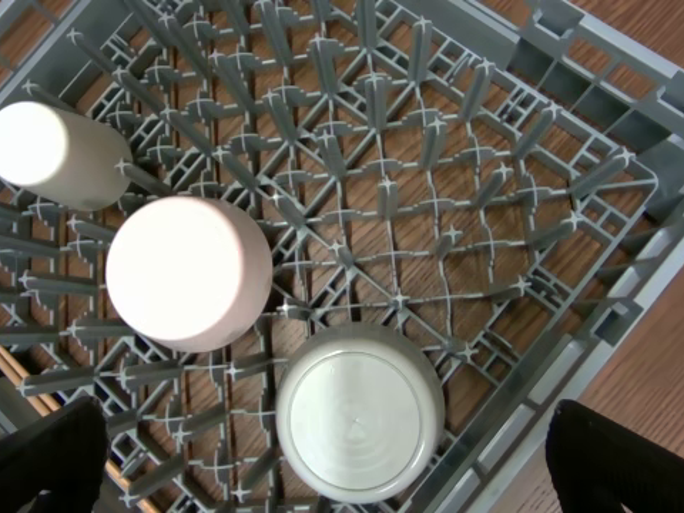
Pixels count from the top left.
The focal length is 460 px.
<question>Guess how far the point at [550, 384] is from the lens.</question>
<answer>29.3 centimetres</answer>
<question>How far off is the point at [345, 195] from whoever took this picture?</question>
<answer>39.0 centimetres</answer>
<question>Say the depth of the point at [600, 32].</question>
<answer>29.4 centimetres</answer>
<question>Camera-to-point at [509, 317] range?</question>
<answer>36.6 centimetres</answer>
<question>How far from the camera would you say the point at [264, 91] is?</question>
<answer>41.3 centimetres</answer>
